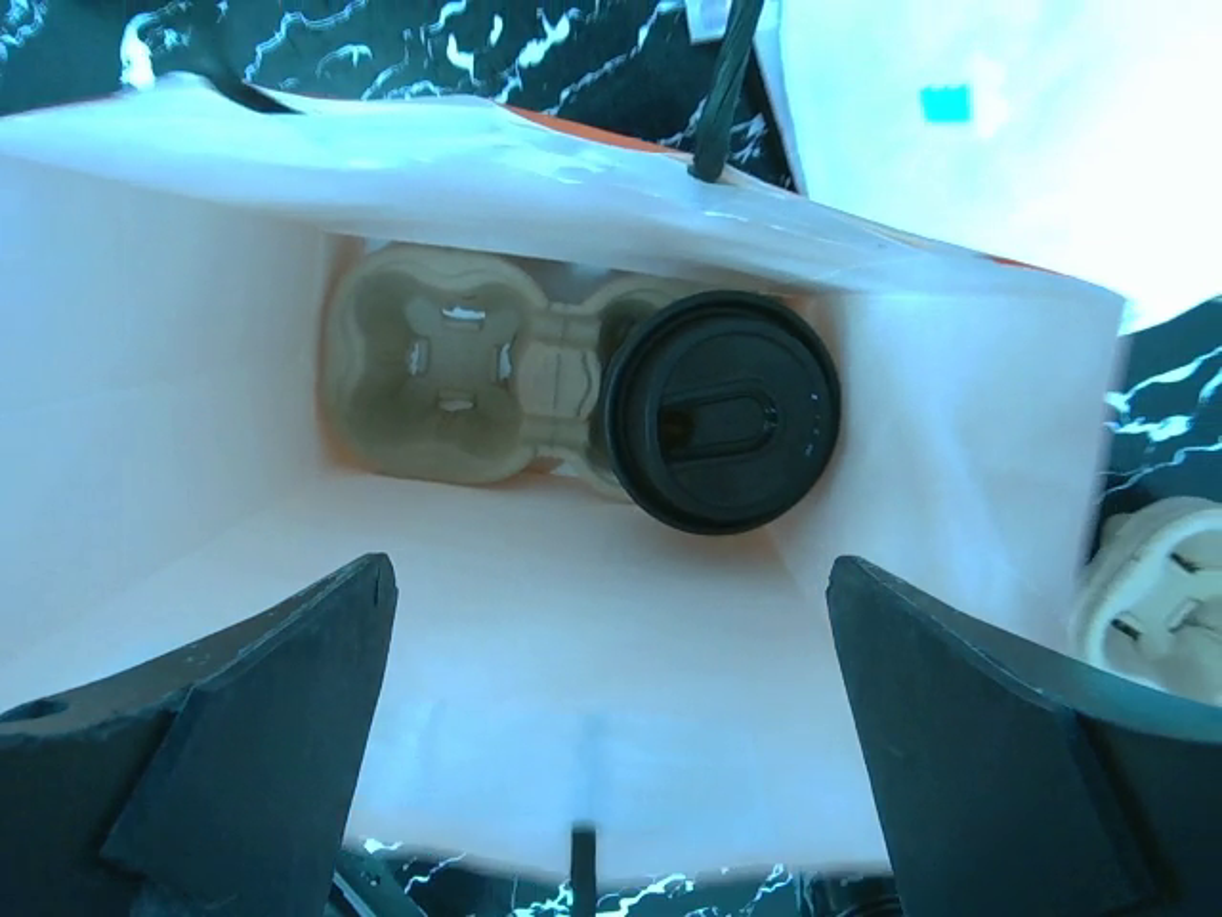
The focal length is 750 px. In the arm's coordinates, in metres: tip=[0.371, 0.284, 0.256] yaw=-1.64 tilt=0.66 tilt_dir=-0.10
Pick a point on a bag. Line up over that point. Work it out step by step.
Bag: pixel (613, 669)
Where the gripper would land: (606, 451)
Gap right in the picture ≈ 0.001 m
Gap up in the picture ≈ -0.049 m
Picture right, in the arm's axes = (cos(yaw), sin(yaw)) = (cos(-1.64), sin(-1.64)) = (-0.069, -0.998)
Picture up, in the arm's axes = (-sin(yaw), cos(yaw)) = (0.998, -0.069)
Move = gap right × picture right + gap up × picture up = 0.001 × (-0.069, -0.998) + (-0.049) × (0.998, -0.069) = (-0.049, 0.002) m
Target = tip + move = (0.371, 0.284) + (-0.049, 0.002) = (0.322, 0.286) m
Distance to move = √((-0.049)² + 0.002²) = 0.049 m
Lined up before moving (within 0.02 m)? 0.049 ≥ 0.02, so no
